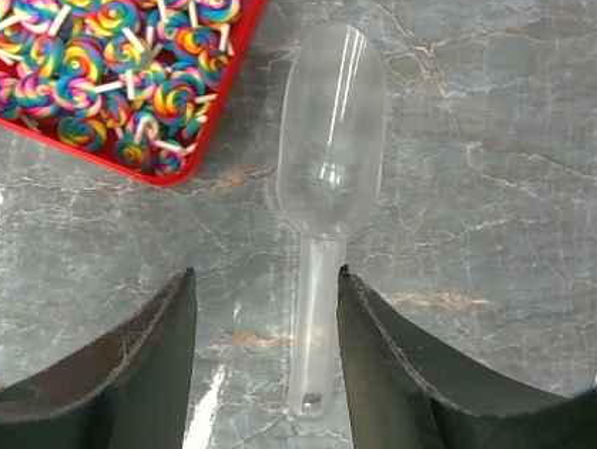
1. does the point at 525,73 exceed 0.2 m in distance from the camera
yes
